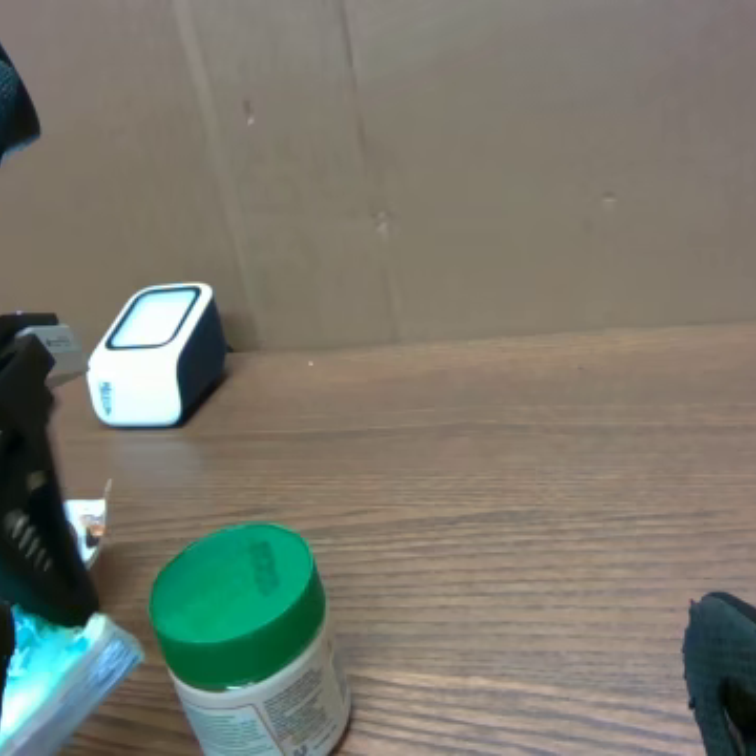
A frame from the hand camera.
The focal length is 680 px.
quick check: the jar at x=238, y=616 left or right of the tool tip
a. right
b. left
b. left
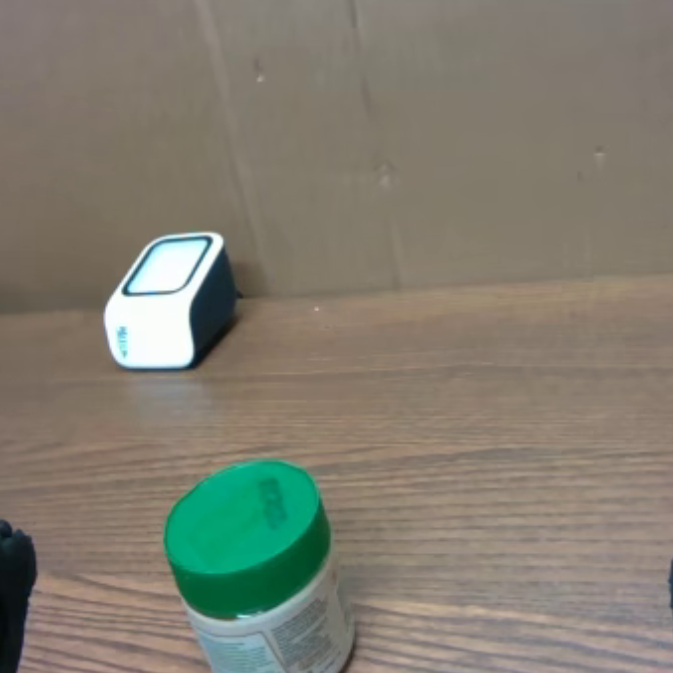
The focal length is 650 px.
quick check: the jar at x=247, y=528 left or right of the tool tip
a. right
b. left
b. left
